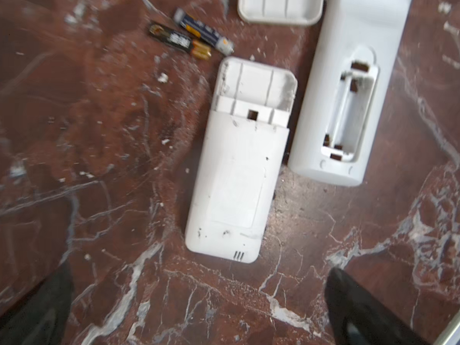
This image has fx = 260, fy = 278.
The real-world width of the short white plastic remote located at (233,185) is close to 5.4cm.
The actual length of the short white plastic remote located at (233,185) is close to 12.8cm.
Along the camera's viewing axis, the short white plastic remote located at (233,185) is 17.5cm out.
